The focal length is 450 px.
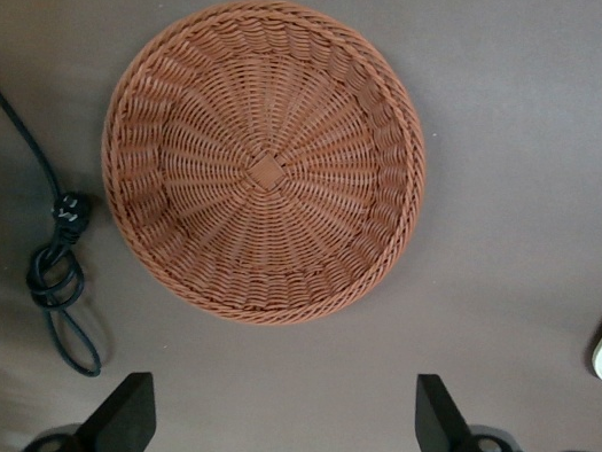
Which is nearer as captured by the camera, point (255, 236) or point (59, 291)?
point (255, 236)

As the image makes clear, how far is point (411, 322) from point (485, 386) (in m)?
0.122

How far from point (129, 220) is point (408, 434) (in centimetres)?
40.7

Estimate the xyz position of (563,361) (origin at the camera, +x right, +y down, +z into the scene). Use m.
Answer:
(0.299, 0.155, 0.486)

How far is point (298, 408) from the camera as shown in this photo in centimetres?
53.6

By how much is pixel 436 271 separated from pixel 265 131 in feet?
0.753

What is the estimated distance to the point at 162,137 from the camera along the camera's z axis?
1.459 ft

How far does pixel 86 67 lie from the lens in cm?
44.6

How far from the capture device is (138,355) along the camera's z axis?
536 millimetres

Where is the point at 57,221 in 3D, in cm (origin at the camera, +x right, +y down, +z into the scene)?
(-24.6, -0.4, 46.2)

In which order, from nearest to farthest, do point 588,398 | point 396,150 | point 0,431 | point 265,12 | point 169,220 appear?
point 265,12, point 396,150, point 169,220, point 588,398, point 0,431

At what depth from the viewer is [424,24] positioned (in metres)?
0.404

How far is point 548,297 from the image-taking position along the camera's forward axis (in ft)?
1.527

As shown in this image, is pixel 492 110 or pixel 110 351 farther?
pixel 110 351

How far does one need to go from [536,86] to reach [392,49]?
139 mm

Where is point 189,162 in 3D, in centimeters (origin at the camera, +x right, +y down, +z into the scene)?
(-11.0, -6.3, 45.0)

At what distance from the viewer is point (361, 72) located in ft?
1.243

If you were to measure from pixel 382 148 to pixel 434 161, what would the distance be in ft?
0.198

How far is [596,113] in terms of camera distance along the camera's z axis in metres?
0.409

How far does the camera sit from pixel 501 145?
0.426 m

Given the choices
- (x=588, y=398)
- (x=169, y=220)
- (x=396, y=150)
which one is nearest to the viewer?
(x=396, y=150)

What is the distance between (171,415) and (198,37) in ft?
1.445
